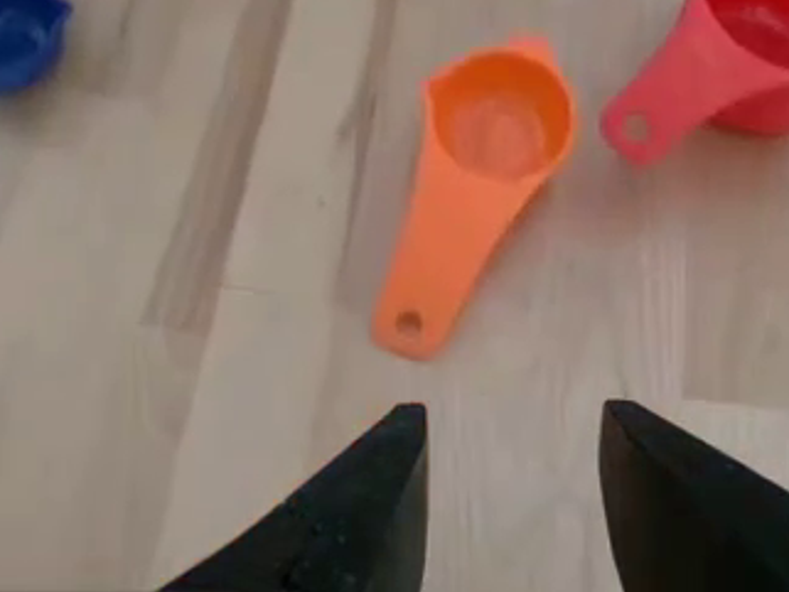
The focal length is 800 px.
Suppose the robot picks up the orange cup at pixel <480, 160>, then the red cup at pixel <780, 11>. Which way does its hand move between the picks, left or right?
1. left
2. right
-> 2
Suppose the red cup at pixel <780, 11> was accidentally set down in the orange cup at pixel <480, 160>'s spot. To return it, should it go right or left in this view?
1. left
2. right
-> 2
